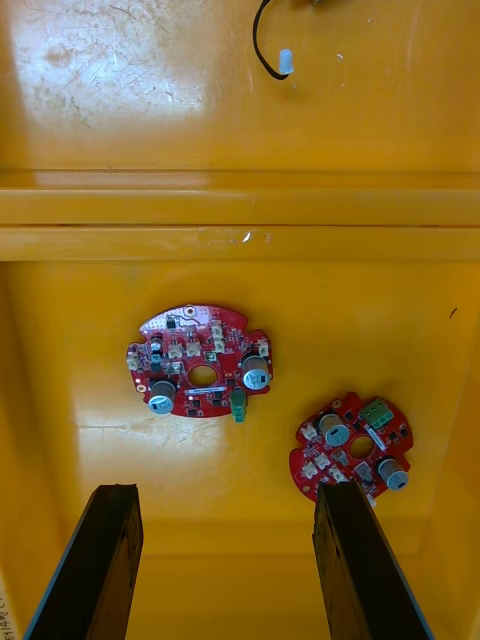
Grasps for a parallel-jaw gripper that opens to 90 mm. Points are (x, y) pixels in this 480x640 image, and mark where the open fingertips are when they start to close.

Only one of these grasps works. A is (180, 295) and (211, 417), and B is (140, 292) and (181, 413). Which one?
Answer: B

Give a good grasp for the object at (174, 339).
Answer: [[144, 303], [185, 422]]

